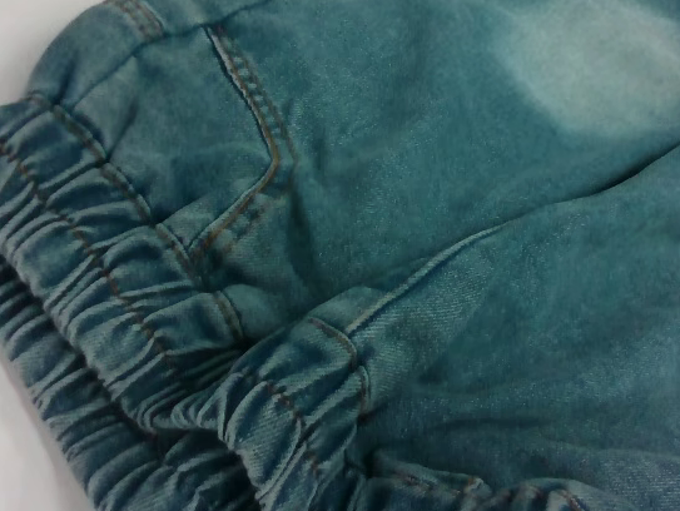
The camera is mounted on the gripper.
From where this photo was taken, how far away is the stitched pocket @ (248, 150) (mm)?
251 millimetres
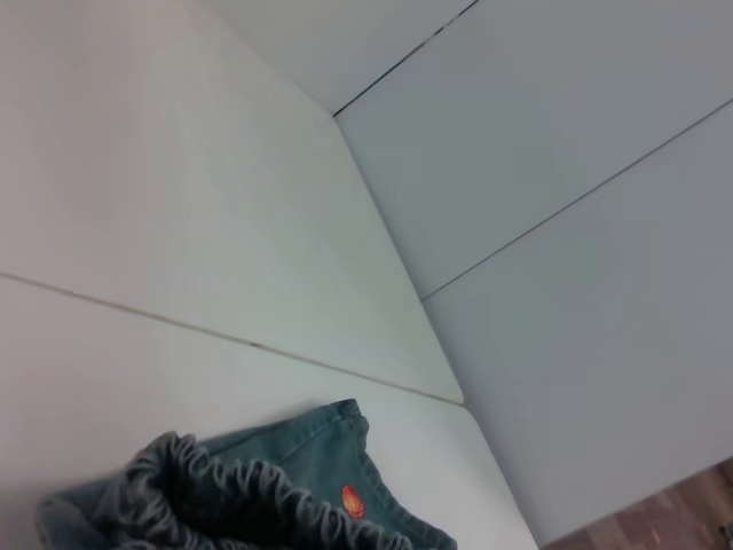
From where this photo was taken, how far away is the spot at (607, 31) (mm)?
1024 millimetres
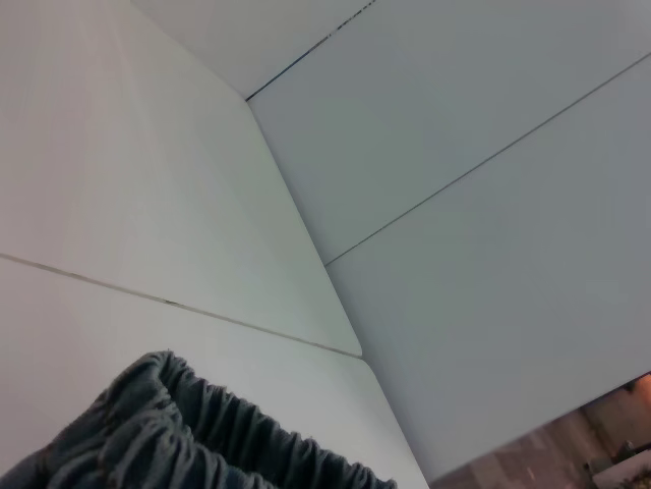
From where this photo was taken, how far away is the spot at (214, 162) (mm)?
900 millimetres
